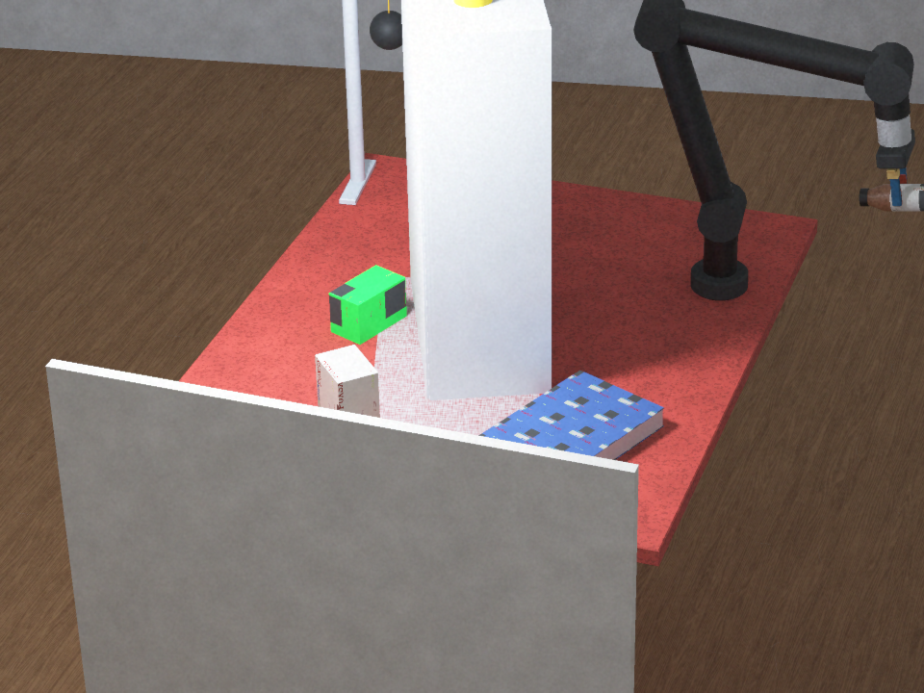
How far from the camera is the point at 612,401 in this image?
398.8cm

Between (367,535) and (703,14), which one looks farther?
(703,14)

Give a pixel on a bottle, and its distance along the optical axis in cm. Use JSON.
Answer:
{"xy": [885, 199], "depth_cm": 417.6}

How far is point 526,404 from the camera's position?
398.6cm

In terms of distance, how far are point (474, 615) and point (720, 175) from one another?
96.0 centimetres

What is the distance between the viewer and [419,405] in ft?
13.297

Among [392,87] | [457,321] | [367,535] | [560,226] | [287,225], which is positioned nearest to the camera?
[367,535]

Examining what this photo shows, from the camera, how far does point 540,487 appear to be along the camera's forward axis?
3.499m

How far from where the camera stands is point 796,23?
264.59 inches

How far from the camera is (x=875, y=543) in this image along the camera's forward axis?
511.9cm

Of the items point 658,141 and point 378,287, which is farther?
point 658,141

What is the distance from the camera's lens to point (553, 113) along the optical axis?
22.217 ft

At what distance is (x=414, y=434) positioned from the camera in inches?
138.83

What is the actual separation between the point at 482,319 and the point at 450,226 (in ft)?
0.572

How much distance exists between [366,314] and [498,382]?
0.277 m

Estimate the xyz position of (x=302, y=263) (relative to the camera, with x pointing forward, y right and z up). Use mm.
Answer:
(4445, -277, 145)

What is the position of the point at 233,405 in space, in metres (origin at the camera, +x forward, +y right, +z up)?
(3.609, -0.322, -0.083)

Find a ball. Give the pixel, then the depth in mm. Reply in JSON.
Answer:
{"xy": [387, 30], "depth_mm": 4476}

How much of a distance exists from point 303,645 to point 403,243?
948 millimetres
